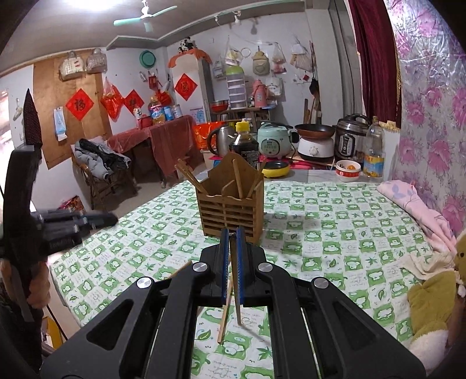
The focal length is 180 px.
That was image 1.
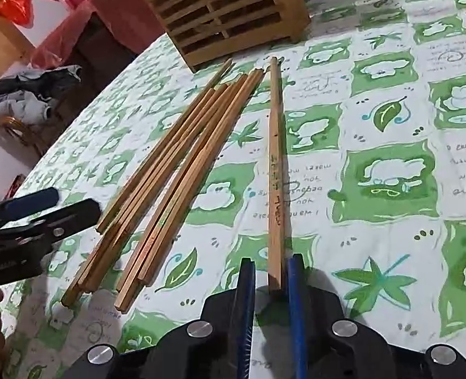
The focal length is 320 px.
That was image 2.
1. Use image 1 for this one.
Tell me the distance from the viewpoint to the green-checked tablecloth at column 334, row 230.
0.39 metres
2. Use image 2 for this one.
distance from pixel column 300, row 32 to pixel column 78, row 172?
0.29 metres
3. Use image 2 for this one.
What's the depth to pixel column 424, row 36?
0.18 metres
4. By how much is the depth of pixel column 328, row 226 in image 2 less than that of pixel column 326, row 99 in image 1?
1.76 metres
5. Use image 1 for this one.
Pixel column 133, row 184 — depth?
2.18 metres
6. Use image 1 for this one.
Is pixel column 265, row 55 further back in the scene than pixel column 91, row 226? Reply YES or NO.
YES
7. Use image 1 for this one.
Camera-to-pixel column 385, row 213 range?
0.40 metres
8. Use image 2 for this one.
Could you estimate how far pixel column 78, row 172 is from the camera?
0.34 metres
